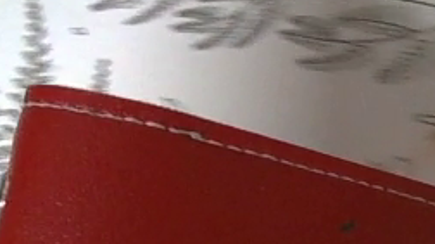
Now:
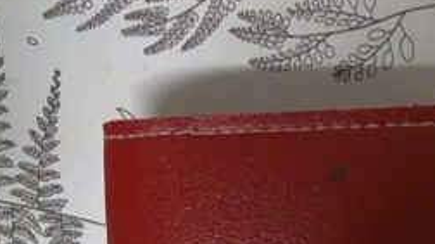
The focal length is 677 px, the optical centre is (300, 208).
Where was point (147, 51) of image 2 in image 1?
[197, 46]
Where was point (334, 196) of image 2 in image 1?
moved
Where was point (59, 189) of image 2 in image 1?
hidden
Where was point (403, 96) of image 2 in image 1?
out of view
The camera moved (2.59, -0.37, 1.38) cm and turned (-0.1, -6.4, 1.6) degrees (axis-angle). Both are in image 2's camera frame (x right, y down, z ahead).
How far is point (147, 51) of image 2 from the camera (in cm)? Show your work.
Match in image 1: (197, 46)
Lens distortion: small
With the camera's turn undone = (197, 46) rotated by (0.1, 6.4, -1.6) degrees = (269, 48)
Shift in x = 269 - 147 = 122 px
Pixels from centre = 269 - 300 = -31 px
Depth = (focal length * move right - pixels from centre * move ahead) / shift = (677 * 2.59 - (-31) * 1.38) / 122 = (1753.43 - (-42.78)) / 122 = 1796.21 / 122 = 14.7 cm
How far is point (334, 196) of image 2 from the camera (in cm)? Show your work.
Match in image 1: it moved, so can't triangulate
Estimated depth ≈ 10.9 cm
